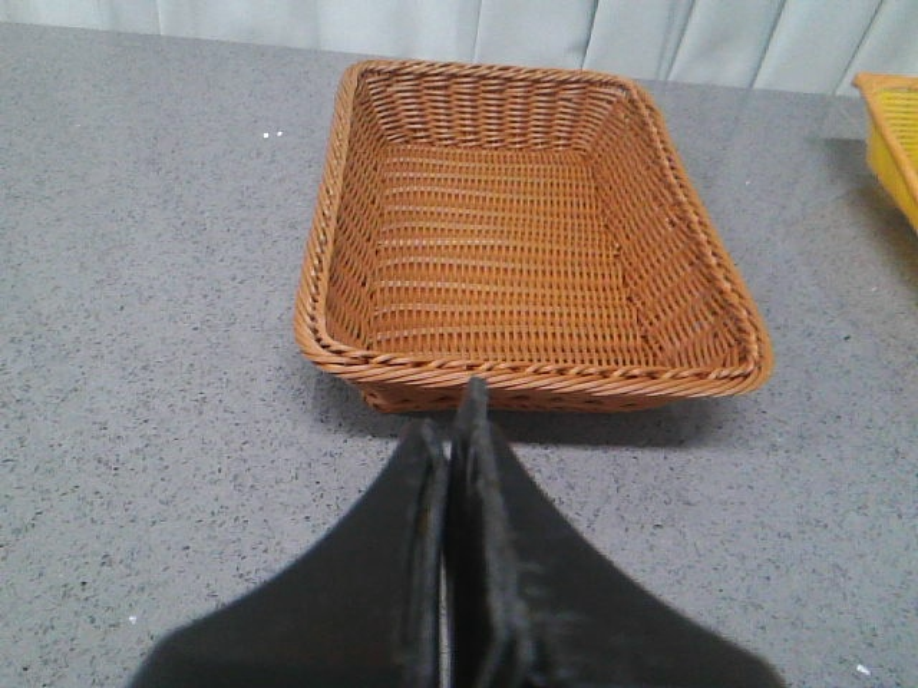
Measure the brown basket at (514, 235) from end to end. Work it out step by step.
Physical size ~ 24.2 cm
Opposite edges: (311, 235), (716, 235)
Apparent size = 716 - 311 = 405 px
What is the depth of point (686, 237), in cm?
44.3
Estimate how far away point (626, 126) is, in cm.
55.3
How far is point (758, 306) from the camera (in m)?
0.488
